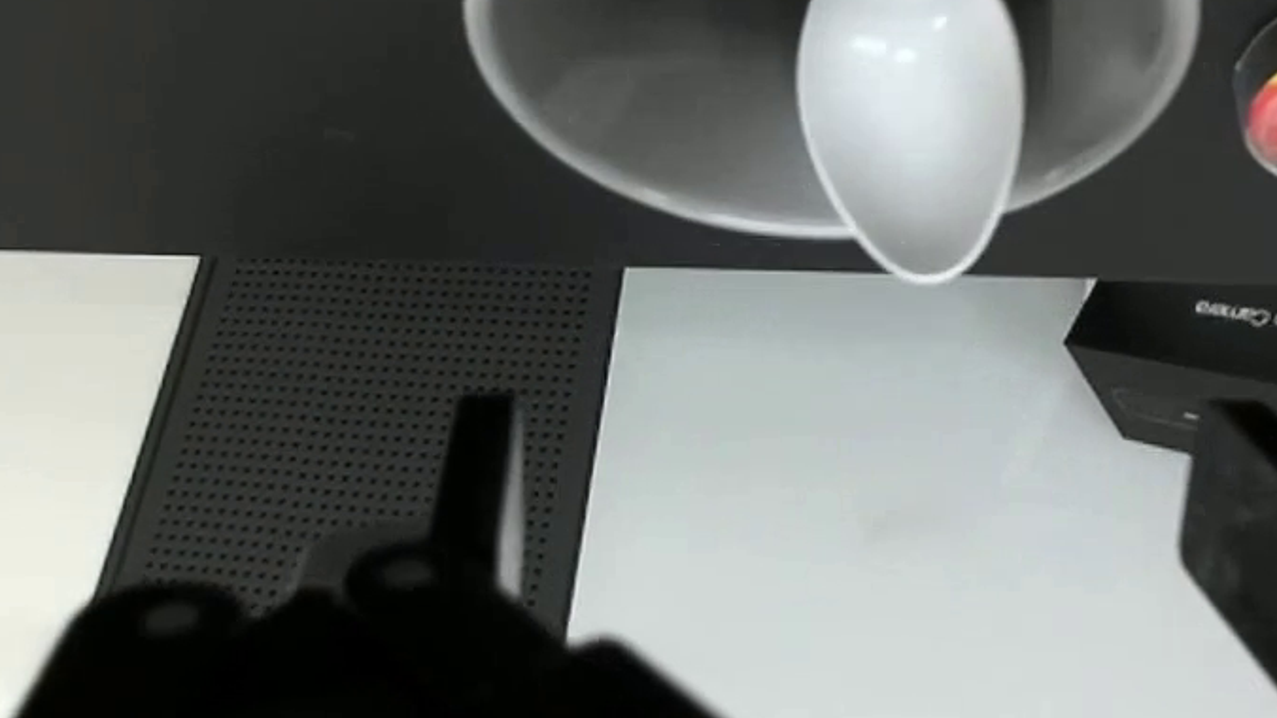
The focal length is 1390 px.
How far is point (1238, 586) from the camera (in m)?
0.150
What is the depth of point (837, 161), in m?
0.187
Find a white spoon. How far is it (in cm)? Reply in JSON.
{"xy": [911, 84], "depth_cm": 18.0}
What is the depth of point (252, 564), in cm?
85.4
